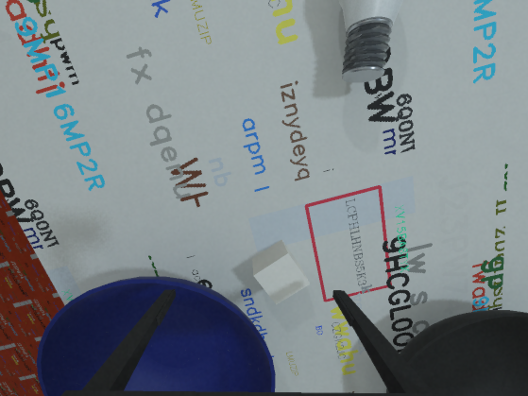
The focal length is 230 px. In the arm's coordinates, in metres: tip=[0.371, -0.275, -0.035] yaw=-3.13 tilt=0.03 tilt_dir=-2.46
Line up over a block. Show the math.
Block: pixel (279, 272)
Where the gripper would land: (251, 255)
Offset right in the image ≈ 0.020 m
Offset up in the image ≈ 0.000 m
Image right, in the arm's axes = (cos(yaw), sin(yaw)) = (cos(-3.13), sin(-3.13)) = (-1.000, -0.012)
Image up, in the arm's axes = (-sin(yaw), cos(yaw)) = (0.012, -1.000)
Move = offset right × image right + offset up × image up = 0.020 × (-1.000, -0.012) + 0.000 × (0.012, -1.000) = (-0.020, 0.000) m
New position = tip + move = (0.371, -0.275) + (-0.020, 0.000) = (0.351, -0.275) m
Length of the move = √((-0.020)² + 0.000²) = 0.02000 m
Lined up already (within 0.02 m)? 0.02000 ≥ 0.02, so no
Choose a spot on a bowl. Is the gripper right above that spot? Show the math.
Bowl: pixel (175, 350)
Where the gripper would land: (251, 255)
Offset right in the image ≈ -0.075 m
Offset up in the image ≈ -0.098 m
Image right, in the arm's axes = (cos(yaw), sin(yaw)) = (cos(-3.13), sin(-3.13)) = (-1.000, -0.012)
Image up, in the arm's axes = (-sin(yaw), cos(yaw)) = (0.012, -1.000)
Move = offset right × image right + offset up × image up = -0.075 × (-1.000, -0.012) + (-0.098) × (0.012, -1.000) = (0.074, 0.099) m
New position = tip + move = (0.371, -0.275) + (0.074, 0.099) = (0.445, -0.176) m
Length of the move = √(0.074² + 0.099²) = 0.124 m
Lined up (within 0.02 m)? 0.124 ≥ 0.02, so no
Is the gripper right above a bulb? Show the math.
Bulb: pixel (366, 37)
Where the gripper would land: (251, 255)
Offset right in the image ≈ 0.067 m
Offset up in the image ≈ 0.152 m
Image right, in the arm's axes = (cos(yaw), sin(yaw)) = (cos(-3.13), sin(-3.13)) = (-1.000, -0.012)
Image up, in the arm's axes = (-sin(yaw), cos(yaw)) = (0.012, -1.000)
Move = offset right × image right + offset up × image up = 0.067 × (-1.000, -0.012) + 0.152 × (0.012, -1.000) = (-0.065, -0.153) m
New position = tip + move = (0.371, -0.275) + (-0.065, -0.153) = (0.306, -0.428) m
Length of the move = √((-0.065)² + (-0.153)²) = 0.166 m
Lined up (within 0.02 m)? 0.166 ≥ 0.02, so no
